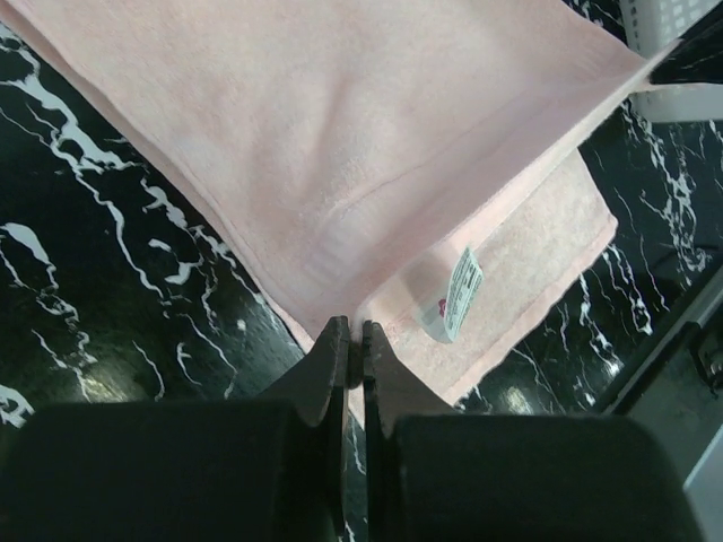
What distance is the spot at pixel (487, 402) from the camera at, in meters?
0.358
Relative to the camera, is the spot at pixel (46, 376) farther off than the spot at pixel (68, 409)? Yes or no?
Yes.
If I'm looking through this camera, how far away is the spot at pixel (603, 50), in meters?
0.318
